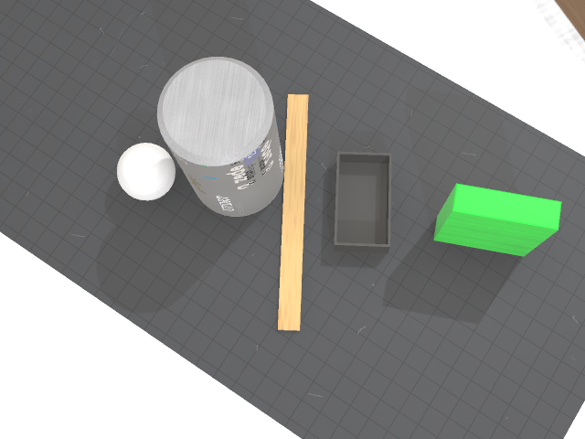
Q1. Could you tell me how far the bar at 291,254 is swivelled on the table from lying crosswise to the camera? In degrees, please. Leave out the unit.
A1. 88

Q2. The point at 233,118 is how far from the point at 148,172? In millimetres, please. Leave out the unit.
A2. 107

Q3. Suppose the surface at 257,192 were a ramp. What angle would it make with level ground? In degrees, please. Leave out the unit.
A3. 90

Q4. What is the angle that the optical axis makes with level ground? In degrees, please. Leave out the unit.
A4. 76

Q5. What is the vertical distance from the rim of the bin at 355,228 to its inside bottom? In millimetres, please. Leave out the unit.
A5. 18

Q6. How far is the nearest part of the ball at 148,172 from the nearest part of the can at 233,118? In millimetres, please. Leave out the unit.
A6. 9

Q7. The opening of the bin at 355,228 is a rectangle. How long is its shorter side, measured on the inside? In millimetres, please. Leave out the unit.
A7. 34

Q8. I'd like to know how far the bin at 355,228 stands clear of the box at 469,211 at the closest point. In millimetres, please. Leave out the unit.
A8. 31

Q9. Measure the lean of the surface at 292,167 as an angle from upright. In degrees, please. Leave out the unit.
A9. 90

